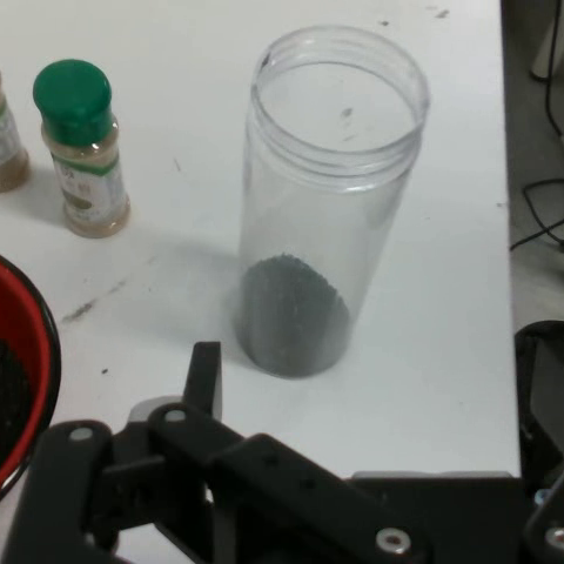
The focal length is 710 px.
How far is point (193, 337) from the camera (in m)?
0.388
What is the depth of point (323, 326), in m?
0.334
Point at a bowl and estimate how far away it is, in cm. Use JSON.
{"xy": [14, 293], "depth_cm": 33.1}
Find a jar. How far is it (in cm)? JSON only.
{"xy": [327, 210], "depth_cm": 26.1}
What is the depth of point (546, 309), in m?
1.058
